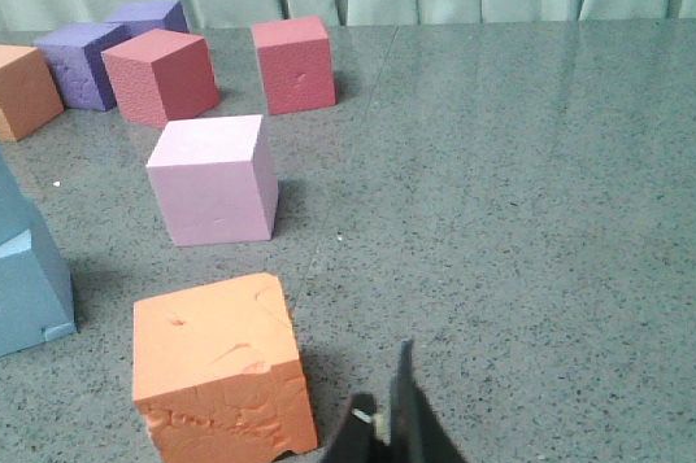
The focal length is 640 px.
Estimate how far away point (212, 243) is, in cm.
41.3
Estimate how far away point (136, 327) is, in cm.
26.8
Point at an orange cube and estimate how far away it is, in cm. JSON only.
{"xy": [9, 84], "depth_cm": 53.5}
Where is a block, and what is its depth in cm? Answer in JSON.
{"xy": [220, 393], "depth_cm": 24.7}
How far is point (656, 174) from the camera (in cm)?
44.2
